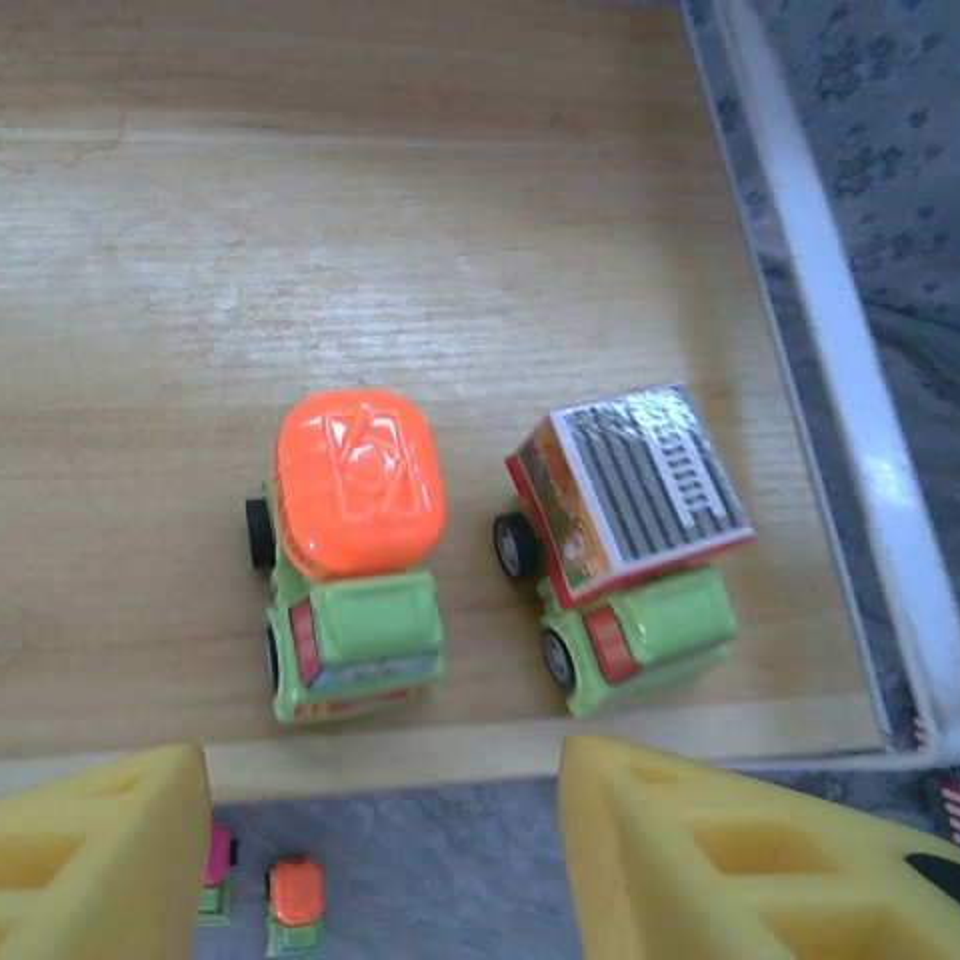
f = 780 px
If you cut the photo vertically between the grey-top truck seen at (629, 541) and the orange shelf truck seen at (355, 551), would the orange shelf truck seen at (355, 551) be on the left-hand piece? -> yes
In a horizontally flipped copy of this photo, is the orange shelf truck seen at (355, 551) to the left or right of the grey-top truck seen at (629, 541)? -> right
